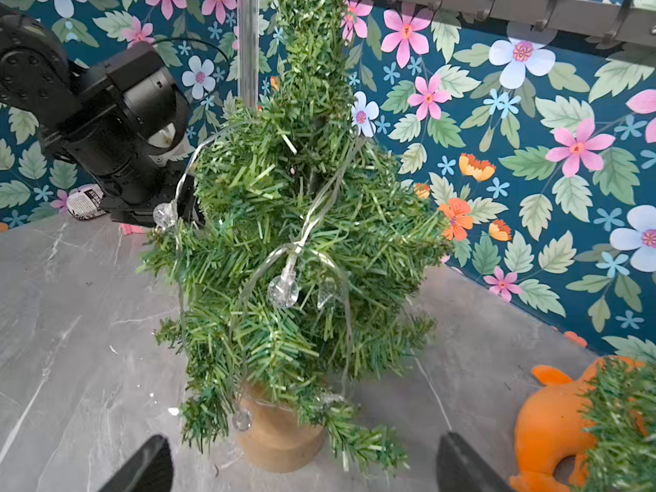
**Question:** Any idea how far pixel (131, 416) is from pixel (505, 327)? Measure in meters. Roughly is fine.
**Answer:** 0.56 meters.

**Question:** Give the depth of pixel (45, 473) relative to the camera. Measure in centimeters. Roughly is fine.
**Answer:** 33 centimeters.

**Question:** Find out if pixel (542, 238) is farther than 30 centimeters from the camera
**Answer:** Yep.

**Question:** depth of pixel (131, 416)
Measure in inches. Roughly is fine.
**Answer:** 15 inches.

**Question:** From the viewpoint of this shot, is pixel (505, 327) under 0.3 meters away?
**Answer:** Nope.

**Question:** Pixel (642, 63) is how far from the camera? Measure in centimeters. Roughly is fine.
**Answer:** 45 centimeters.

